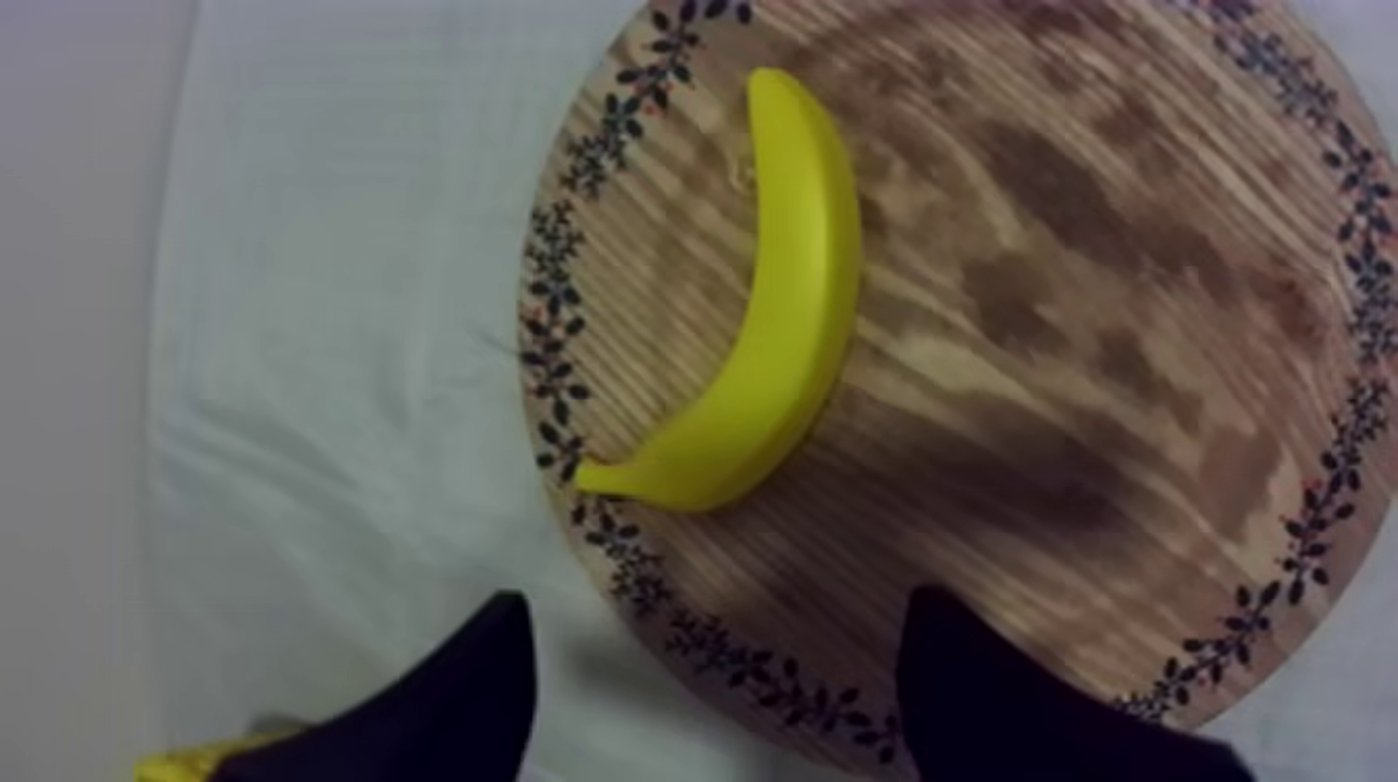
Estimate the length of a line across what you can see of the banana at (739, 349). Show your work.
Actual size ≈ 13.9 cm
Endpoints: (670, 508), (835, 131)
Apparent size = sqrt((835 - 670)^2 + (508 - 131)^2) = 412 px
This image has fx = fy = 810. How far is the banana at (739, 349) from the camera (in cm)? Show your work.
Distance = focal length * actual size / apparent size = 810 * 13.9 / 412 = 27.3 cm
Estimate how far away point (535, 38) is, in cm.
30.0
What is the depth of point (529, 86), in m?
0.303
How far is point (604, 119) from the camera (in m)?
0.286
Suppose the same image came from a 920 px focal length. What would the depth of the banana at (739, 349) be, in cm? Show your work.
Distance = focal length * actual size / apparent size = 920 * 13.9 / 412 = 31.0 cm
